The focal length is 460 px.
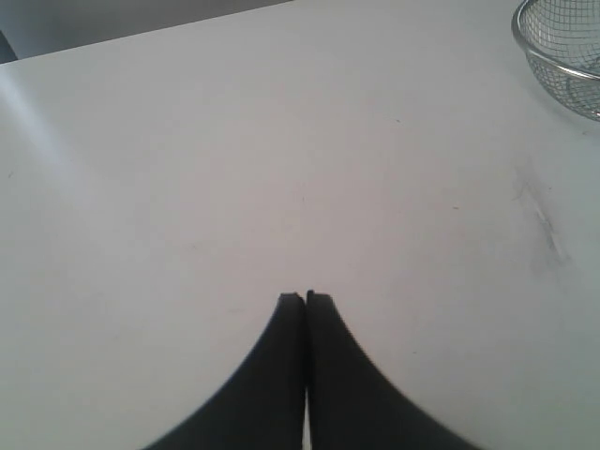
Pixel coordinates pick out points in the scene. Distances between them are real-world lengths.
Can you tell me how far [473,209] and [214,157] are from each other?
0.216 m

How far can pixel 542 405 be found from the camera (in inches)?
8.17

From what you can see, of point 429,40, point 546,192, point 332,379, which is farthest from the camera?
point 429,40

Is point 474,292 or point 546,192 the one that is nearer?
point 474,292

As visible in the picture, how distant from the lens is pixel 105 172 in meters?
0.408

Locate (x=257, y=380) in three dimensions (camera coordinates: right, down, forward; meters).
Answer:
(-0.007, 0.029, 0.077)

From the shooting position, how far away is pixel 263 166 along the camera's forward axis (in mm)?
378

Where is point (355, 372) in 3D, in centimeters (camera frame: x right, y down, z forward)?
(1.0, 2.9, 8.0)

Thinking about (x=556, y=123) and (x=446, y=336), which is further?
(x=556, y=123)

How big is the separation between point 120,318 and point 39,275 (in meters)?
0.083

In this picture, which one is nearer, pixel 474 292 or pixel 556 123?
pixel 474 292

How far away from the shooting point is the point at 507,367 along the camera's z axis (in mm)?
223

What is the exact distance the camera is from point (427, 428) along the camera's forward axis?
0.063 metres

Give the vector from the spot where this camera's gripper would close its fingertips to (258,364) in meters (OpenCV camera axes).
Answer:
(-0.009, -0.003, -0.037)

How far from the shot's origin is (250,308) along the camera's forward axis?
27.1 cm

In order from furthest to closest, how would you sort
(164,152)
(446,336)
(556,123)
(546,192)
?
(164,152), (556,123), (546,192), (446,336)

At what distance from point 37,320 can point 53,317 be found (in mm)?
10

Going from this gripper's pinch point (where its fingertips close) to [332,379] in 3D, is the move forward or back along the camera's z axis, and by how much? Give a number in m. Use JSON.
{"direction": "back", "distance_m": 0.042}

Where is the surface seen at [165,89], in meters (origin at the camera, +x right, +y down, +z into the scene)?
(-0.149, -0.129, 0.521)

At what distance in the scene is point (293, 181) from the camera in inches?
14.05

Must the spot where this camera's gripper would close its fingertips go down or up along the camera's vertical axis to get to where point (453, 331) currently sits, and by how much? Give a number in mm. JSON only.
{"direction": "down", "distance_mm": 34}

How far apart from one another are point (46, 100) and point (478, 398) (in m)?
0.546

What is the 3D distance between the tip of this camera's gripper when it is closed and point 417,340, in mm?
140

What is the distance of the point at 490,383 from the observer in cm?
21.8

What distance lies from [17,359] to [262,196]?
184 millimetres

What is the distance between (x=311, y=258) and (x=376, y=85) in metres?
0.225

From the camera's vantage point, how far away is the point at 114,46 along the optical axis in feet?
2.140
